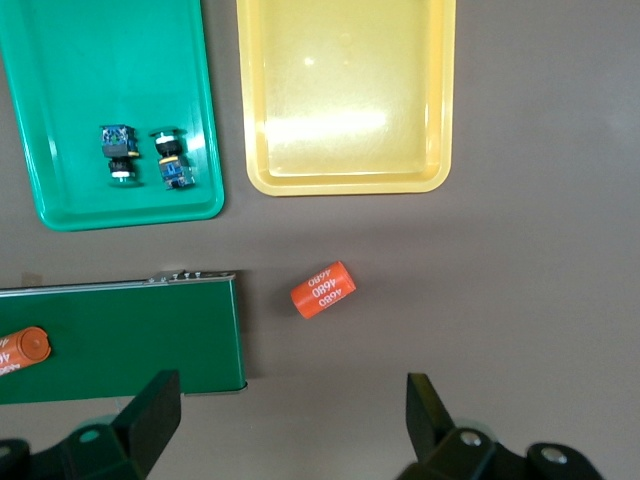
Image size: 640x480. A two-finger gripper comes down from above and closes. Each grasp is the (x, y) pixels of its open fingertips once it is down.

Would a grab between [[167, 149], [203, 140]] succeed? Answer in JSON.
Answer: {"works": false, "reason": "finger_hits_object"}

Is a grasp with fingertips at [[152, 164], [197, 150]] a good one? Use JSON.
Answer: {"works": true}

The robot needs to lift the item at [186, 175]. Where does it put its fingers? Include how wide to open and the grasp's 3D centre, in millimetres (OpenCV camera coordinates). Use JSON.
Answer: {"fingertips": [[168, 123], [179, 192]], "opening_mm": 90, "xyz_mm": [-198, -111, 513]}

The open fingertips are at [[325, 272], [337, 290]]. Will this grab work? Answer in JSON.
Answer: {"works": false, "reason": "too_narrow"}

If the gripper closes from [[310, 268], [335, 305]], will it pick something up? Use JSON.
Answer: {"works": true}

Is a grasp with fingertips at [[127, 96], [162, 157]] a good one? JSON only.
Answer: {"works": false, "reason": "misses"}

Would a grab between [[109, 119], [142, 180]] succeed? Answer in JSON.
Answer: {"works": true}

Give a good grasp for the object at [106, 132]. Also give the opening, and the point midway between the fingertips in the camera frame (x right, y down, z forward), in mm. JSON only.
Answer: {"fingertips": [[105, 158], [146, 150]], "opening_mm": 58, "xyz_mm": [-262, -116, 513]}

